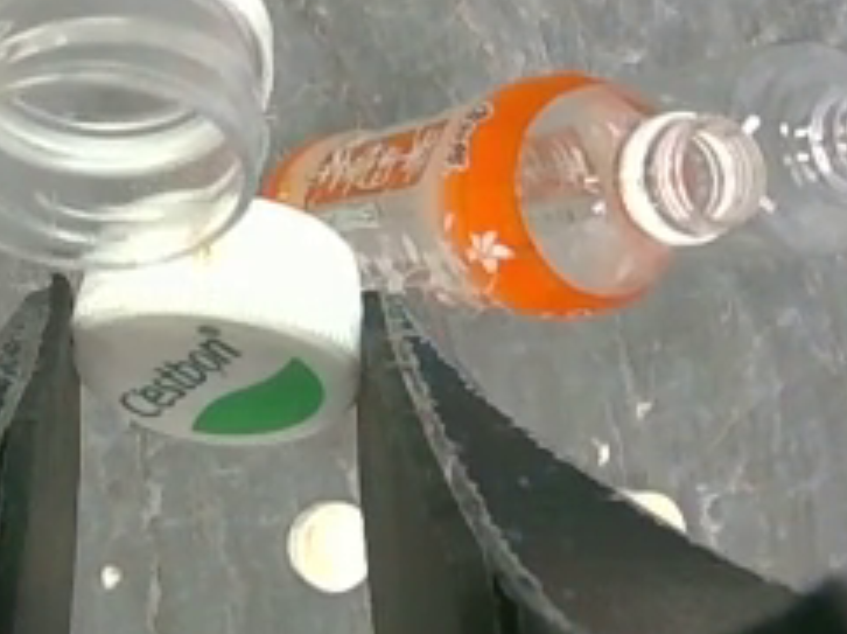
### Scanning the photo from the right edge inward, does the orange bottle at (547,201) show up earlier than the white cap at (229,341)?
yes

### After turning the image 90 degrees clockwise, is the white cap at (229,341) above or below the orange bottle at (547,201)?
above

### Suppose a cable pulls the orange bottle at (547,201) and the white cap at (229,341) toward the lens at the same speed. Does the white cap at (229,341) arrive first?
yes

